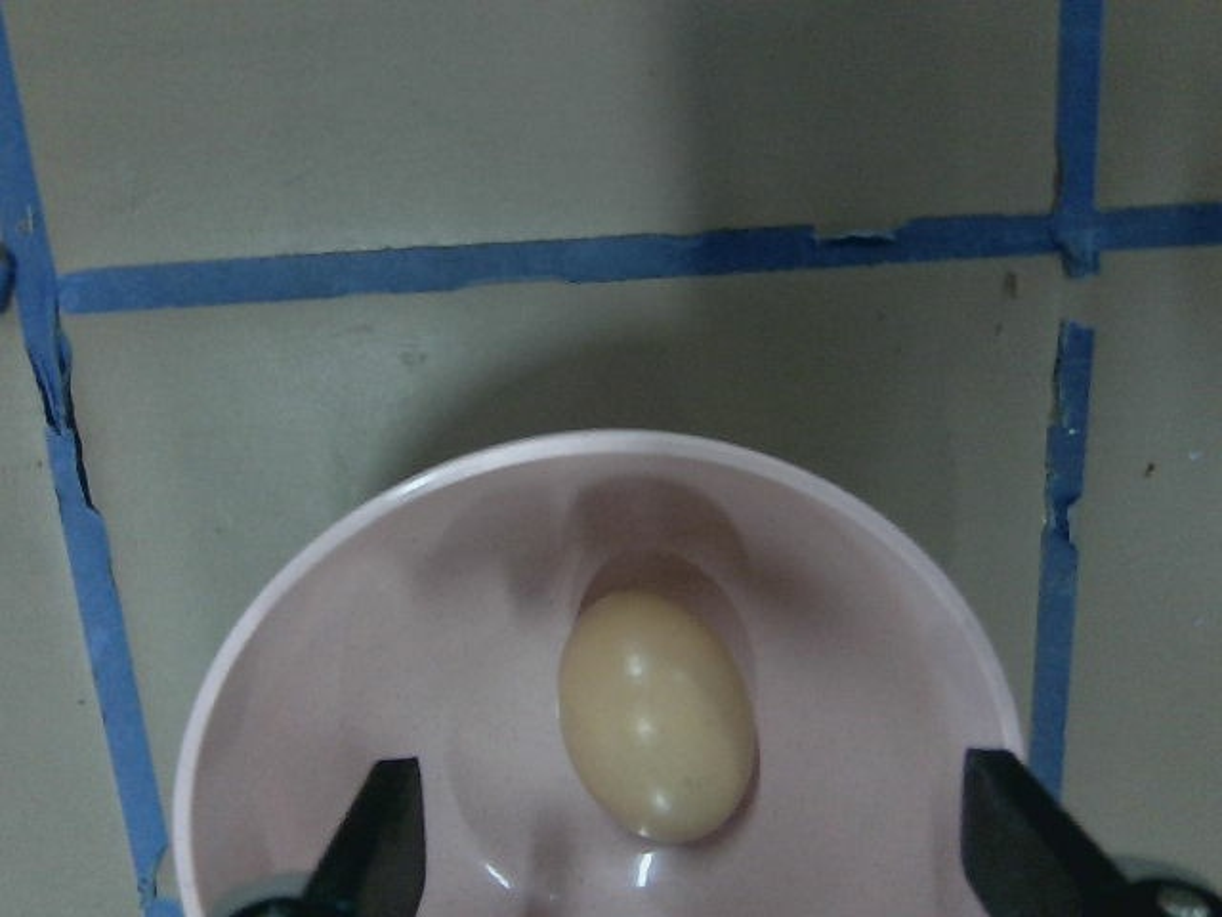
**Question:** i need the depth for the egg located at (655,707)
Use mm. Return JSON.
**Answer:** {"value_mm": 190}

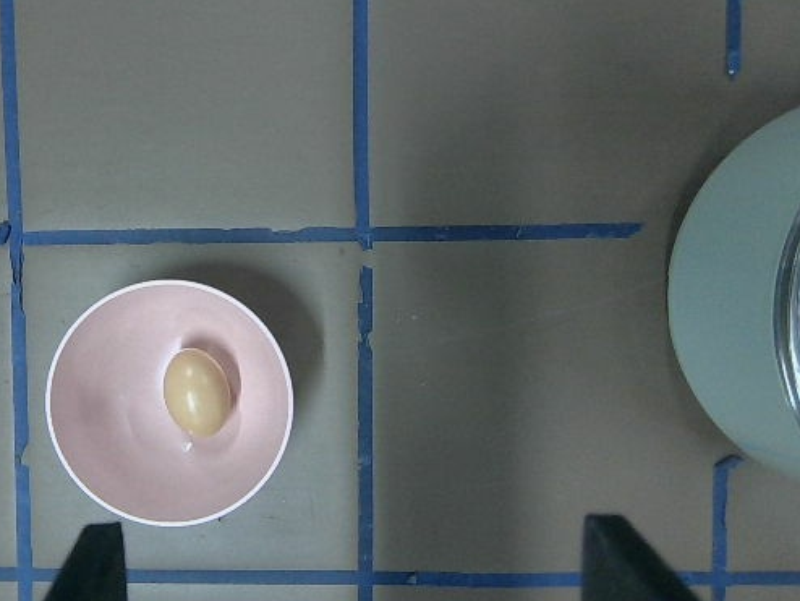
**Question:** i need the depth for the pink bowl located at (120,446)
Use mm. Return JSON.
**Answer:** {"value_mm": 490}

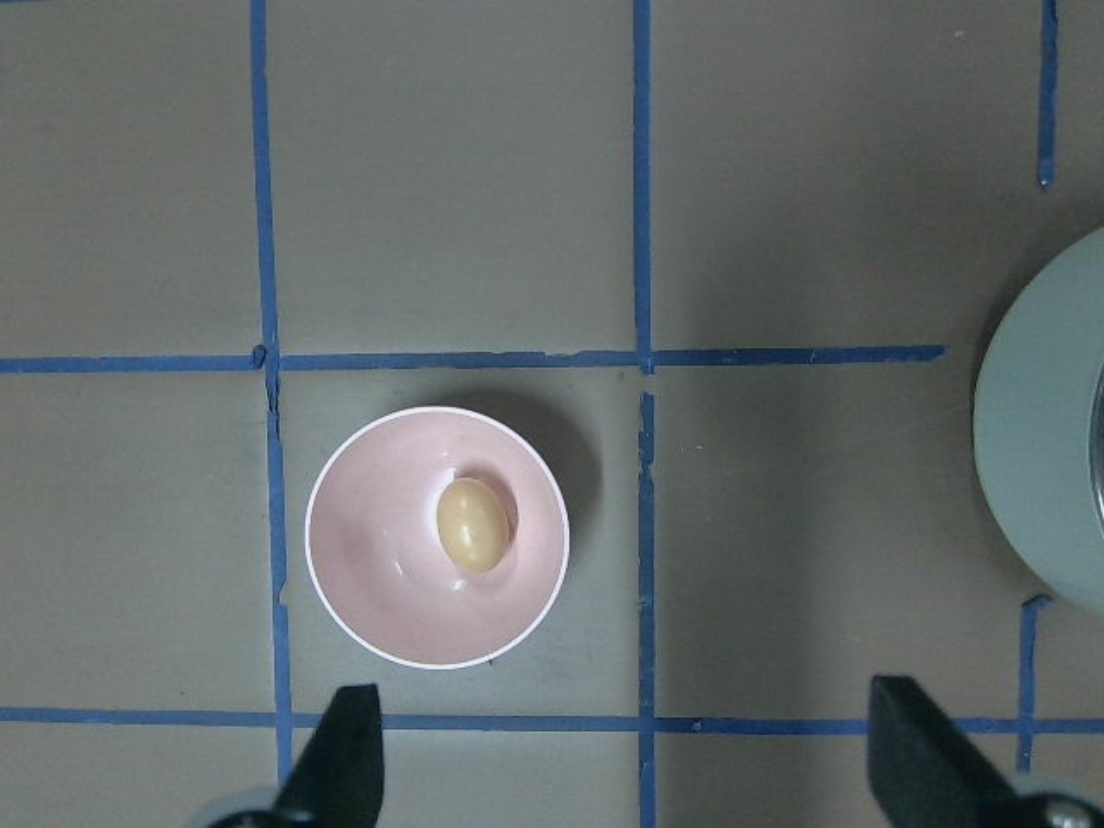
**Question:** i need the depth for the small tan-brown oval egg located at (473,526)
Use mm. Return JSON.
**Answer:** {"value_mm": 480}

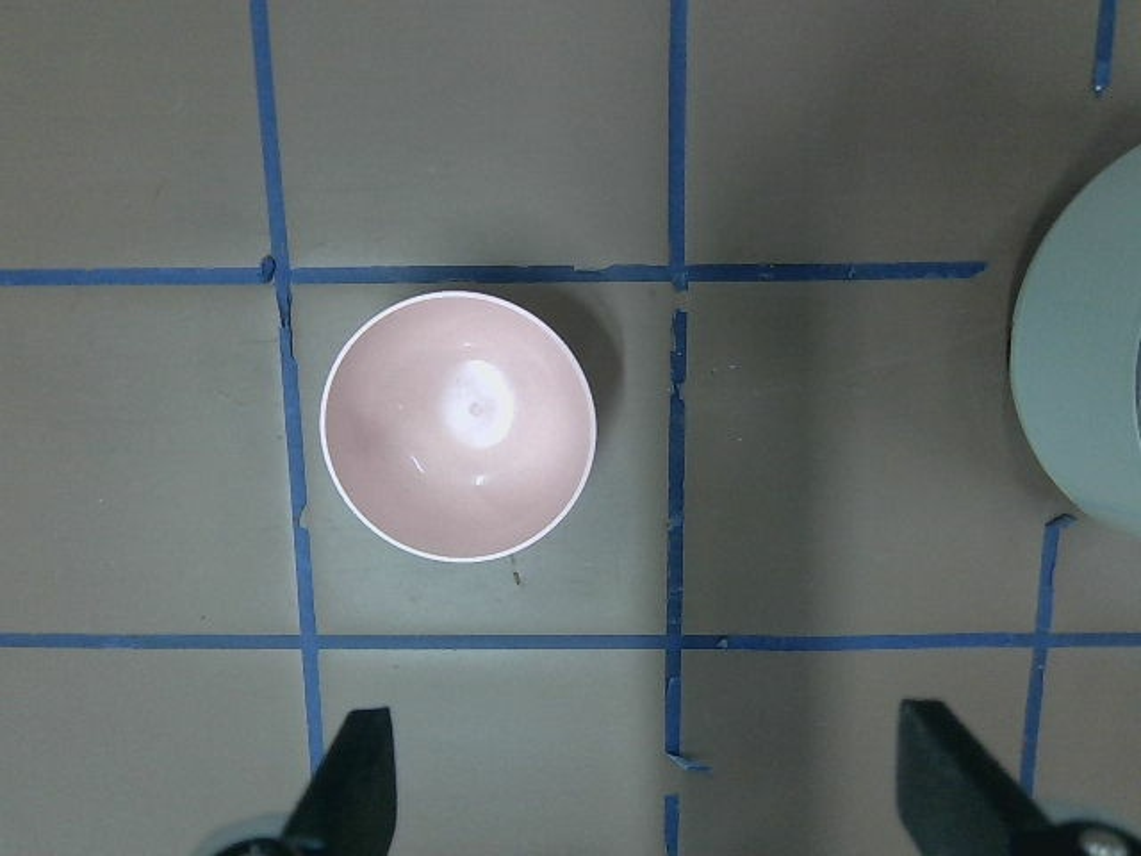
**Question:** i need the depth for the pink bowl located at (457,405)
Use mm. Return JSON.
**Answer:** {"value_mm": 507}

